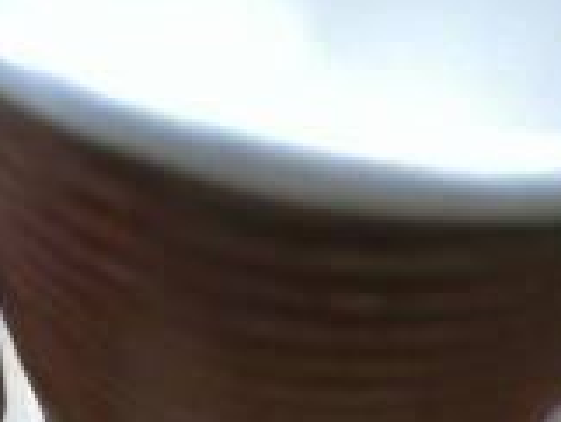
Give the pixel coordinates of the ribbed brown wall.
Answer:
(332,409)

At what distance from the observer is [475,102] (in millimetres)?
90

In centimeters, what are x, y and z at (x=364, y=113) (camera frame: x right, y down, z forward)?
(1.0, -1.2, 9.8)

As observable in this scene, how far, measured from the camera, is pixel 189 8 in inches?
3.74

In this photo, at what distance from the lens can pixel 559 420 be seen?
0.212m

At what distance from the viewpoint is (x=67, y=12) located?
85 mm

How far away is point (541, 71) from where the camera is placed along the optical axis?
0.084 m

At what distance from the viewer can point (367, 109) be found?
3.85 inches

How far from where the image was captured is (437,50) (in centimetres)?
9.2

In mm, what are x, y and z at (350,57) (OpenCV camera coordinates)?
(9, -19, 98)

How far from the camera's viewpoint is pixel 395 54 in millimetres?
95
